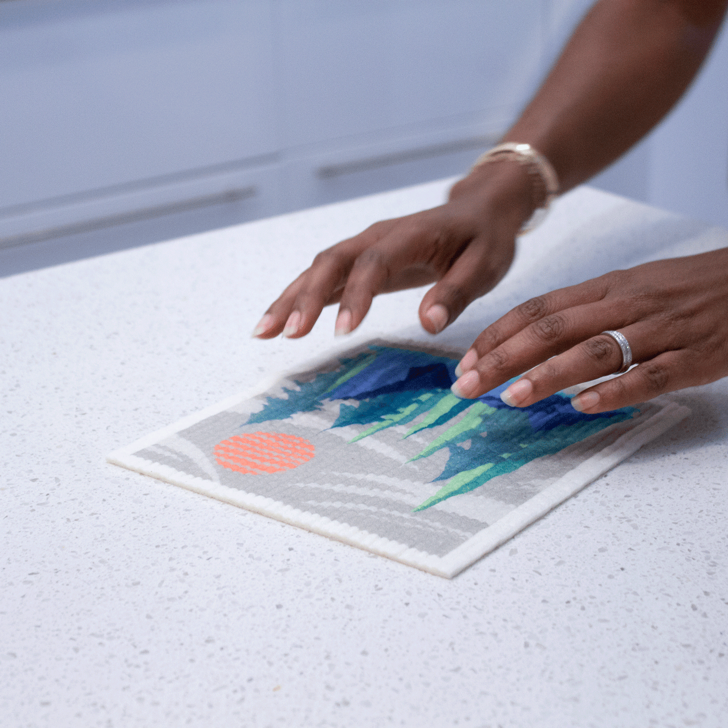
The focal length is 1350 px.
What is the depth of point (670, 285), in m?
0.621
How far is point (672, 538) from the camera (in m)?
0.526
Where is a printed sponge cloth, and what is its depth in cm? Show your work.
Pixel: (396, 454)
Endpoints: (112, 454), (680, 419)
Span in the image = √((680 - 112)² + (454 - 419)²) = 569 px
Physical span ≈ 24.1 cm
Depth = focal length × physical span / span in the image = 1350 × 24.1 / 569 = 57.2 cm
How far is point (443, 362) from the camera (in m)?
0.650
